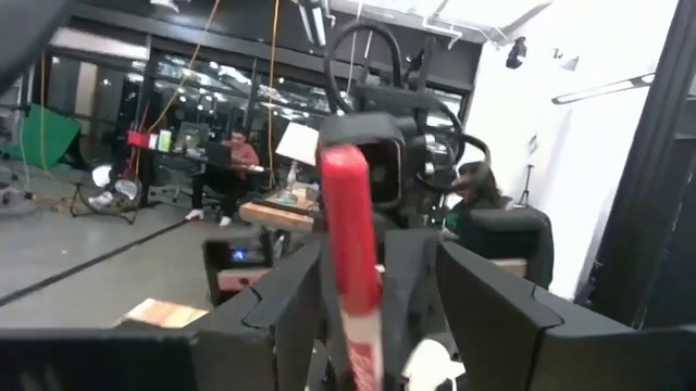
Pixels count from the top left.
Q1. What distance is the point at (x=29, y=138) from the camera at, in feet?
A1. Roughly 13.3 ft.

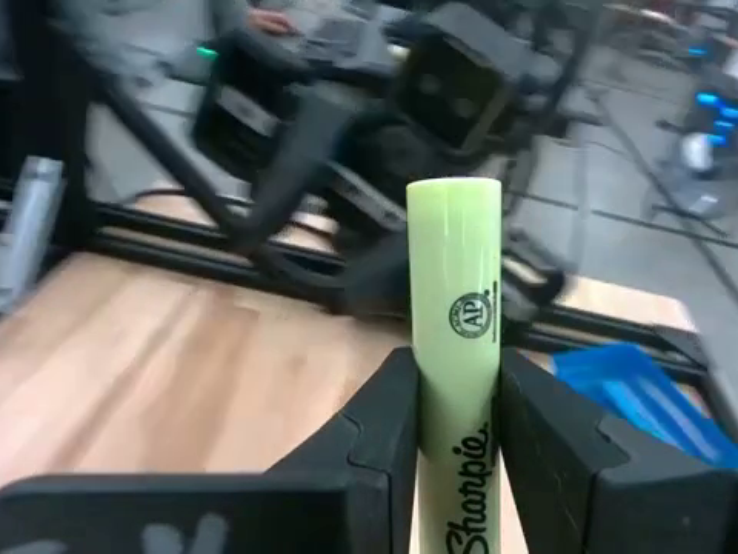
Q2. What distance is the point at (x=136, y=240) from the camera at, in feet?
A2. Roughly 1.9 ft.

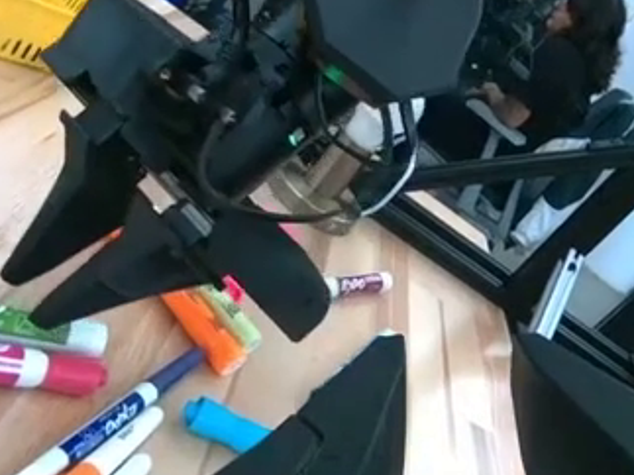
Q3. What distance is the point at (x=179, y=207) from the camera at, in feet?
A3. Roughly 0.9 ft.

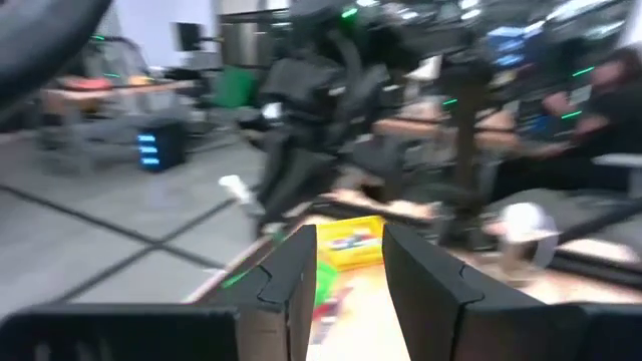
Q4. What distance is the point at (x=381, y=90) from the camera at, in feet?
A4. Roughly 1.1 ft.

